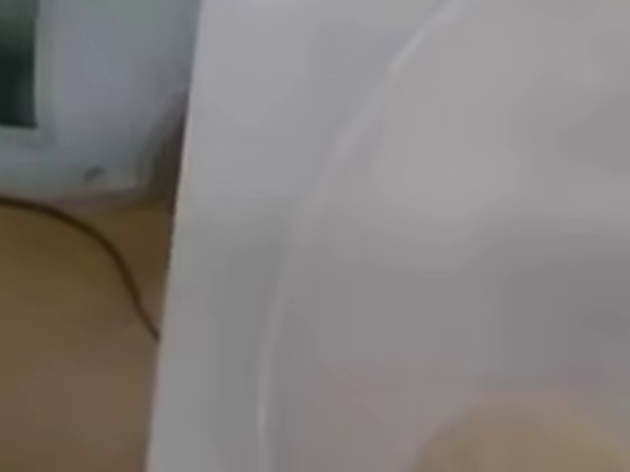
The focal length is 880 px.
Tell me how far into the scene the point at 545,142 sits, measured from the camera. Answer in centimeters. Approximately 26.3 cm
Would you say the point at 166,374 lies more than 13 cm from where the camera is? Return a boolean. True
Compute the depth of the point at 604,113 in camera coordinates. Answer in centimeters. Approximately 26.0 cm
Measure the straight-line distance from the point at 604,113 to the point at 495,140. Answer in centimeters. Approximately 3.4 cm
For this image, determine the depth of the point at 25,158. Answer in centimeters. Approximately 87.4 cm
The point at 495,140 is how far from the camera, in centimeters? Approximately 26.4 cm
